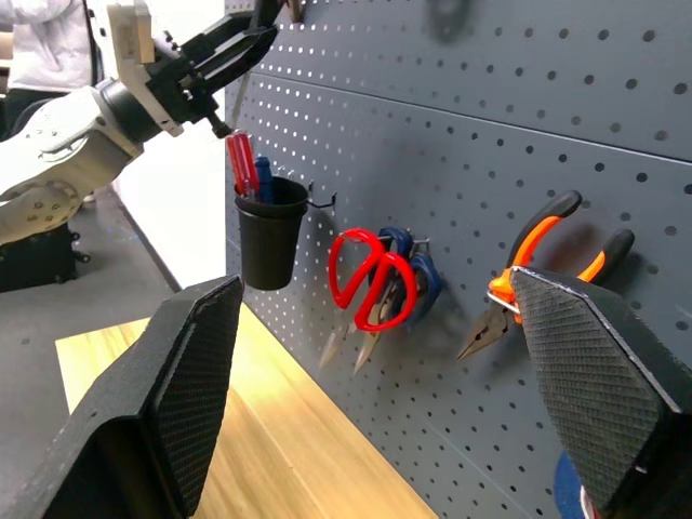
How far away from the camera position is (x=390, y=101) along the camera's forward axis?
40.6 cm

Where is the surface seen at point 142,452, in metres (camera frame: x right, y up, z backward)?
(-0.029, -0.028, -0.061)

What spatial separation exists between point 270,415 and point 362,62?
43.4 centimetres

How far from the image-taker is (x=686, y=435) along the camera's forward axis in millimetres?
58

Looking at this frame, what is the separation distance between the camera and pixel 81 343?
25.20 inches

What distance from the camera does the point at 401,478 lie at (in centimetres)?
48.2

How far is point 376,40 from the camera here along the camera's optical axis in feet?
1.334

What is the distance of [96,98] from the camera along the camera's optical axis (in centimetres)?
30.6

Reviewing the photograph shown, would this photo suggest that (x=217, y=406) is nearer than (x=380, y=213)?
Yes

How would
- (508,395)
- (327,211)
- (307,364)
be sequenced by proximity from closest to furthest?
(508,395) → (327,211) → (307,364)

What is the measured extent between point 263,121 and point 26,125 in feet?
1.113

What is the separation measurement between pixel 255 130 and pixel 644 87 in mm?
499

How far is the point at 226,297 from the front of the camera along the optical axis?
91mm

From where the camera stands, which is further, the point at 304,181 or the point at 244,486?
the point at 304,181

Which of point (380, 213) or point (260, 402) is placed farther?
point (260, 402)

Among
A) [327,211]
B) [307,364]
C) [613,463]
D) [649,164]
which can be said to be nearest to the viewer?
[613,463]

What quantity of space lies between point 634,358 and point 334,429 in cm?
51.1

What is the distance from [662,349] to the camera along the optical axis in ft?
0.217

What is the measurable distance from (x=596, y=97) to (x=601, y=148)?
0.032 meters

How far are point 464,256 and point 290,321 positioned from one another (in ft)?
1.191

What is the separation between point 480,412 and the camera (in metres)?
0.393

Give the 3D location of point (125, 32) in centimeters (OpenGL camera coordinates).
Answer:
(-13.6, 14.3, -26.5)

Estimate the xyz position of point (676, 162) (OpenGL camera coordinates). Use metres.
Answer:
(0.190, 0.054, -0.237)
